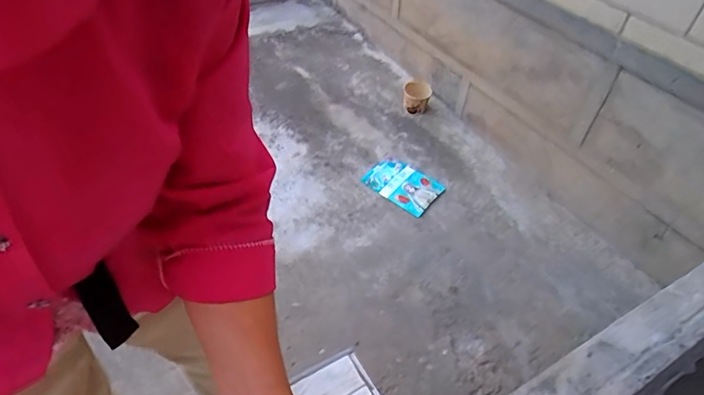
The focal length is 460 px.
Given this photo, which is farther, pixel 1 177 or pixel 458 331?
pixel 458 331

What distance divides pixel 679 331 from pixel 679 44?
2.393 ft

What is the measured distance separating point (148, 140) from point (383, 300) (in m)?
1.13

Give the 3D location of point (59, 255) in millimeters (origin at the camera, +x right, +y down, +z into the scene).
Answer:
(-164, 33, 259)

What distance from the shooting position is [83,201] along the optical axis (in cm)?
25.3

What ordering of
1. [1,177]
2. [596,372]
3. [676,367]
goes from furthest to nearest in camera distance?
[676,367]
[596,372]
[1,177]

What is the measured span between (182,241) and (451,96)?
1.65 meters

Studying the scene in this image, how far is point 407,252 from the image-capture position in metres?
1.39

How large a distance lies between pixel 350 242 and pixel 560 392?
0.91 m

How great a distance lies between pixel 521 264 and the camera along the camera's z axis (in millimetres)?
1438

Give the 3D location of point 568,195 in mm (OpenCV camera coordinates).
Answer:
(686, -6, 1467)

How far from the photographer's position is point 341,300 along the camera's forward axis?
133.8 cm

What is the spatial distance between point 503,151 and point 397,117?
43.5 centimetres

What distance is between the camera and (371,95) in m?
1.90

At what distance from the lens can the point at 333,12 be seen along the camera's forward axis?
235.5 cm

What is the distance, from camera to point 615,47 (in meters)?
1.18

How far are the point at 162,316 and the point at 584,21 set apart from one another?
1.28 metres

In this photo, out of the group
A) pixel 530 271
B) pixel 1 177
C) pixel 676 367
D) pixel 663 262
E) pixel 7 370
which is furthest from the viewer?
pixel 530 271

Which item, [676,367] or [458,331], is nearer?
[676,367]

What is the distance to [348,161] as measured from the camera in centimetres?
164.0

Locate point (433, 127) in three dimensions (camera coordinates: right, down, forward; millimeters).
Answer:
(325, -279, 1833)

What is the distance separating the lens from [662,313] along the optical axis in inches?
25.03

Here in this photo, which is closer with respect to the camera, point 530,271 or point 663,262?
point 663,262
